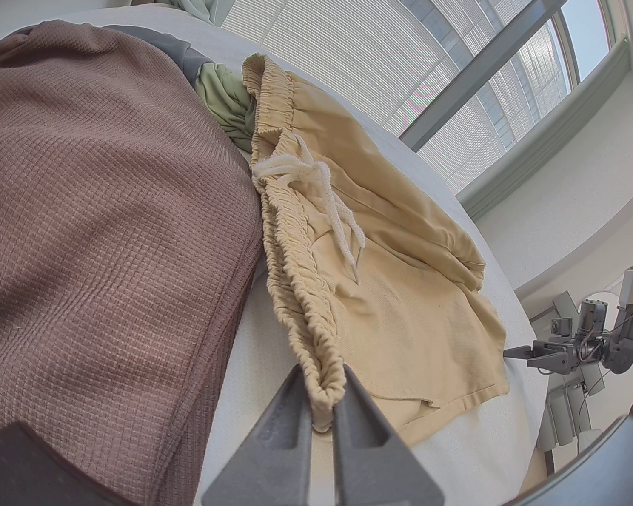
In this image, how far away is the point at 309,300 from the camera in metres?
0.087

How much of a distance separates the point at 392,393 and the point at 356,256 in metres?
0.099

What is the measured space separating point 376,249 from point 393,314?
6.9 centimetres

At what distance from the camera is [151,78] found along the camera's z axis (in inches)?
4.37

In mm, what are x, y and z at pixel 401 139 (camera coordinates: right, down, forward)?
(580, -769, 1338)

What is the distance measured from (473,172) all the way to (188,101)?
82.12 inches

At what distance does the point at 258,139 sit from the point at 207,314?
138mm

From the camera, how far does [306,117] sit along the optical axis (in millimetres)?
167

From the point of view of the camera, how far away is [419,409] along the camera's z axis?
13.1 centimetres

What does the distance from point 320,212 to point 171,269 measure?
3.87 inches

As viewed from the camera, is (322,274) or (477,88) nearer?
(322,274)

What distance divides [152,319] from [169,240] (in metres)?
0.032

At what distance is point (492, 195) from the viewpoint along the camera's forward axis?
5.241ft

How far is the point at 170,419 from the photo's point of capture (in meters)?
0.053

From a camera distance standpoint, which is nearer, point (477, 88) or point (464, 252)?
point (464, 252)

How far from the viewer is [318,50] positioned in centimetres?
86.9

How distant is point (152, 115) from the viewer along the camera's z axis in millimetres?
96

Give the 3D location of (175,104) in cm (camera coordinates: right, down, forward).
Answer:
(-9.9, -10.4, 11.9)

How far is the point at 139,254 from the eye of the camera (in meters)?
0.069

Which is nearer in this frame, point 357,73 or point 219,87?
point 219,87

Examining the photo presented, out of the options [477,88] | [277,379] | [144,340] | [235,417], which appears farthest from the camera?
[477,88]

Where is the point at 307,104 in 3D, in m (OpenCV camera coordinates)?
(-0.008, -0.125, 0.163)

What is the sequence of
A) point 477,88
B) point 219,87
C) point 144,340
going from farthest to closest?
1. point 477,88
2. point 219,87
3. point 144,340
